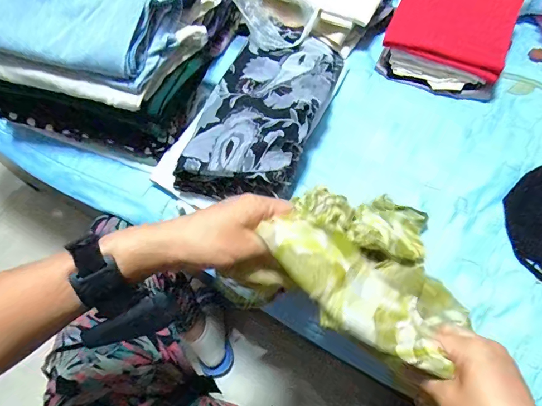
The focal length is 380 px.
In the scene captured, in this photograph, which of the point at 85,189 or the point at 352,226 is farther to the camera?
the point at 85,189

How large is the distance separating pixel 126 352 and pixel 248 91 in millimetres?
402

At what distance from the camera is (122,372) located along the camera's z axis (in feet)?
1.595

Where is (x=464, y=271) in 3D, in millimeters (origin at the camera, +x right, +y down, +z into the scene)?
(266, 95, 527)

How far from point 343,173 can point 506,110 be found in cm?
30.5

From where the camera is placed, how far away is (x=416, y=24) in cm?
65.3

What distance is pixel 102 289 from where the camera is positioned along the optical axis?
309 millimetres

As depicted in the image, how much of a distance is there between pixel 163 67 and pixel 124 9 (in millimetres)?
84

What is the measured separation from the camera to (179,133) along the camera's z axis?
615mm

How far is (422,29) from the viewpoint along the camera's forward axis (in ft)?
2.139

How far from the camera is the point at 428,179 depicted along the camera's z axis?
1.931 feet

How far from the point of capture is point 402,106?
2.123 feet

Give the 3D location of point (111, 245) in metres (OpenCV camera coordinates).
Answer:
(-0.129, 0.035, 0.310)

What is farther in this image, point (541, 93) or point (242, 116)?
point (541, 93)

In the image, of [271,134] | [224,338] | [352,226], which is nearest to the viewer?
[352,226]

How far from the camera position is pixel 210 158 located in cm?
51.5

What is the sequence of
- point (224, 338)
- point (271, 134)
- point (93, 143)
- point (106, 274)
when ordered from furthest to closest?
point (224, 338) > point (93, 143) > point (271, 134) > point (106, 274)

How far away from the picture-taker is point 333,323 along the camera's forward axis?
12.99 inches

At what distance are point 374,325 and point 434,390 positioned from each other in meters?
0.080

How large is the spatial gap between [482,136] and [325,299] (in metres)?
0.460

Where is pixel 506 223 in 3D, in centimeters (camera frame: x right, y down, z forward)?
(34.0, 3.0, 55.5)

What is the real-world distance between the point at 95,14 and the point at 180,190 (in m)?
0.255

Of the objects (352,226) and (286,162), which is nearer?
(352,226)
